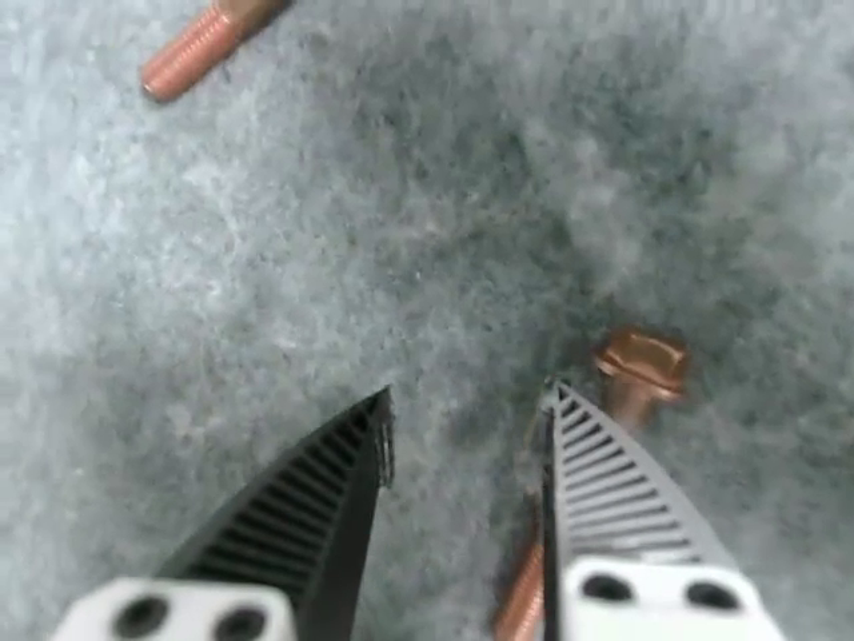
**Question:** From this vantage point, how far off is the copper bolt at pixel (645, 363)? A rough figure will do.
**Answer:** approx. 11 cm

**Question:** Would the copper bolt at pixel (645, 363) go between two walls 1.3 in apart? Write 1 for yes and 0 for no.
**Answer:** 1

